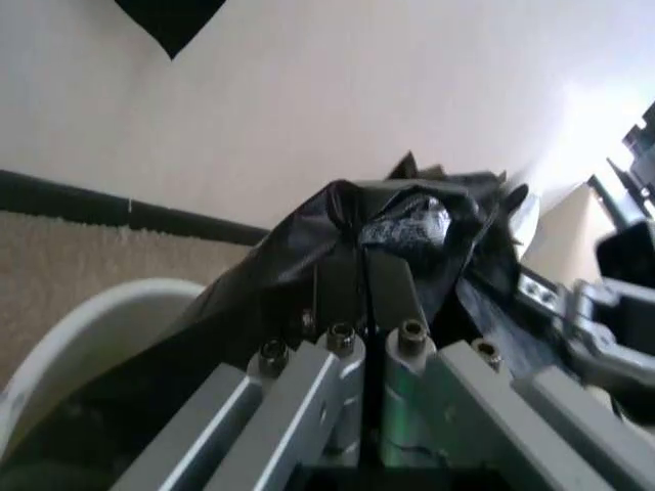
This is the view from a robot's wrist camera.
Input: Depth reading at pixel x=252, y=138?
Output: Pixel x=252, y=138 sits about 607 mm away.
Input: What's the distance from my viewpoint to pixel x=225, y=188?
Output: Pixel x=225, y=188 sits about 672 mm away.
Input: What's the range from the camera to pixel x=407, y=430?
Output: 92 mm from the camera.
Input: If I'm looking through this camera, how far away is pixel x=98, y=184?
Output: Approximately 505 mm.
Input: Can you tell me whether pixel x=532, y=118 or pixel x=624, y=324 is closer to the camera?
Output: Pixel x=624, y=324 is in front.
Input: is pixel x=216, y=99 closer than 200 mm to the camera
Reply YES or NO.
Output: NO
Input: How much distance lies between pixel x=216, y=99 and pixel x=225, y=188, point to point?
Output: I get 188 mm.
